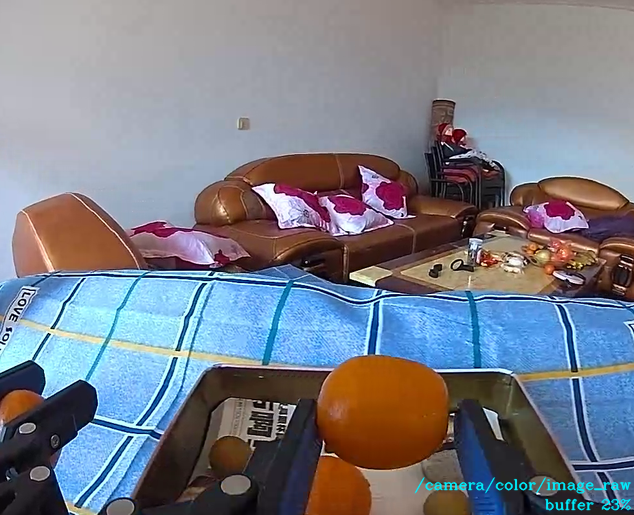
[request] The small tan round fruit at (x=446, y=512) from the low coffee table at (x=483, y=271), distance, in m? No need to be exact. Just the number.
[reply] 1.5
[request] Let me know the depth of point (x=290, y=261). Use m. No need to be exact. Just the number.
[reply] 1.9
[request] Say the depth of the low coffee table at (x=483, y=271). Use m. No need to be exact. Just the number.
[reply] 1.6
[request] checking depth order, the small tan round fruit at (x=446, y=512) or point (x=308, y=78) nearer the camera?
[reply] small tan round fruit at (x=446, y=512)
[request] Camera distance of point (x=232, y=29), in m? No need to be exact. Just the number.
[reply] 2.4
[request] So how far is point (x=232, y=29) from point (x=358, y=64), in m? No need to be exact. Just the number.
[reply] 1.3
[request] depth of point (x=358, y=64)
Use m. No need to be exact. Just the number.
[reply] 3.3
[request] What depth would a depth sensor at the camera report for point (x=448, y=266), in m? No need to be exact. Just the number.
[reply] 1.6
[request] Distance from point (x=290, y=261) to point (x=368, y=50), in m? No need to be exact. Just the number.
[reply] 2.4
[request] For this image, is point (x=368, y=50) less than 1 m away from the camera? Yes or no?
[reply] no
